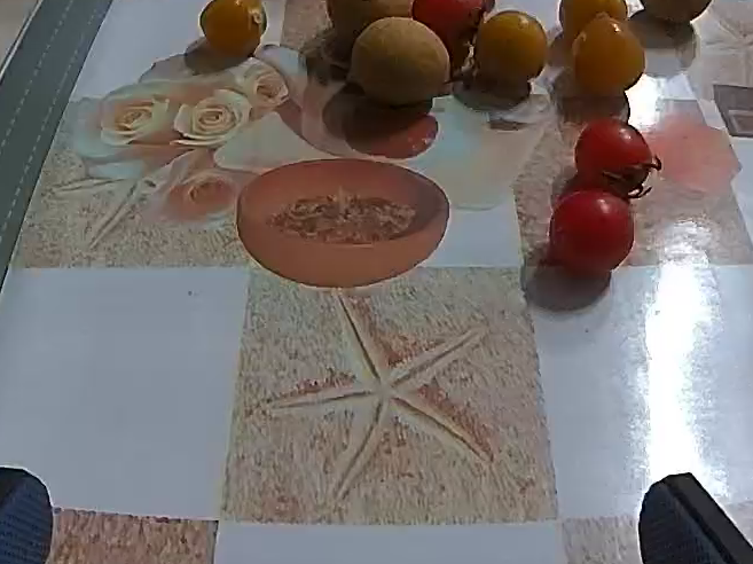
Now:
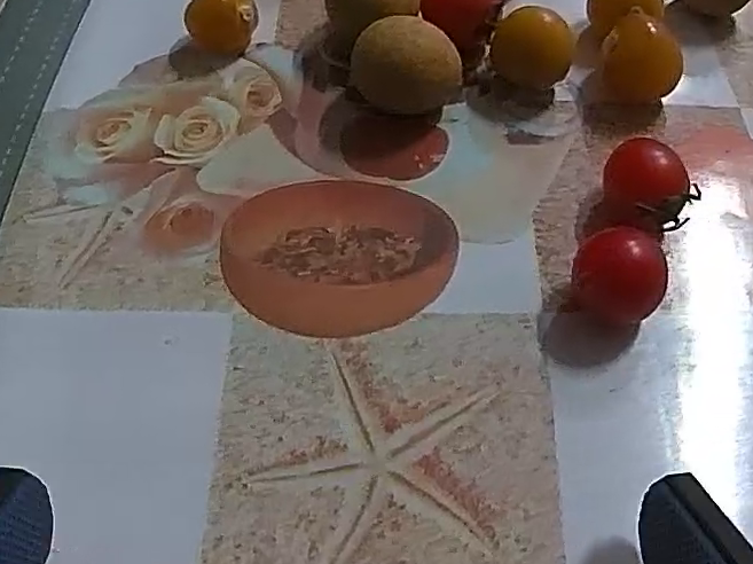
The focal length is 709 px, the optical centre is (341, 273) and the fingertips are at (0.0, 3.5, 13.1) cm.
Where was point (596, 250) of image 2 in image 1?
[570, 216]
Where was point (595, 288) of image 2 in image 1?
[570, 247]
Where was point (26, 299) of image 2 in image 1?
[57, 260]
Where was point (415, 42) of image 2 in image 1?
[409, 39]
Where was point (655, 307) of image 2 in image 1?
[623, 262]
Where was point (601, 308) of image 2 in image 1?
[575, 263]
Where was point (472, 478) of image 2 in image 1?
[467, 402]
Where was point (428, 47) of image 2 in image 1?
[420, 43]
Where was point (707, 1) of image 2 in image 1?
[667, 9]
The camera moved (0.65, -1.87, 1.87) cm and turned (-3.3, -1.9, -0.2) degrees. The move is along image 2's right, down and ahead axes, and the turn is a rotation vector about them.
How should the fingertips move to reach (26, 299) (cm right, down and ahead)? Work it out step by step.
Match in image 1: (57, 260)
Lens distortion: large, but it mostly cancels out here
With the camera's turn undone = (57, 260) rotated by (3.3, 1.9, 0.2) degrees = (83, 219)
Shift in y = 219 - 299 = -80 px
Pixels from centre = 219 - 273 = -54 px
Depth = (focal length · move down - pixels from centre · move ahead) / shift = (709 · (-1.87) - (-54) · 1.87) / (-80) = (-1325.83 - (-100.98)) / (-80) = -1224.85 / (-80) = 15.3 cm
Right of the camera ≈ -7.4 cm
Down from the camera ≈ 0.6 cm
From the fingertips = (right, down, depth) - fingertips = (-7.4, 0.6, 15.3) - (0.0, 3.5, 13.1) = (-7.4, -2.9, 2.2) cm
If I closed now, would that point be between the fingertips? no
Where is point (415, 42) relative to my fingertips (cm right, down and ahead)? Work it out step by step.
Match in image 1: (409, 39)
Lens distortion: small
With the camera's turn undone = (409, 39) rotated by (3.3, 1.9, 0.2) degrees = (435, -8)
Shift in y = -8 - 42 = -50 px
Pixels from centre = -8 - 273 = -281 px
Depth = (focal length · move down - pixels from centre · move ahead) / shift = (709 · (-1.87) - (-281) · 1.87) / (-50) = (-1325.83 - (-525.47)) / (-50) = -800.36 / (-50) = 16.0 cm
Right of the camera ≈ 1.7 cm
Down from the camera ≈ -5.5 cm
From the fingertips = (right, down, depth) - fingertips = (1.7, -5.5, 16.0) - (0.0, 3.5, 13.1) = (1.7, -9.0, 2.9) cm
If I closed now, would that point be between the fingertips? no
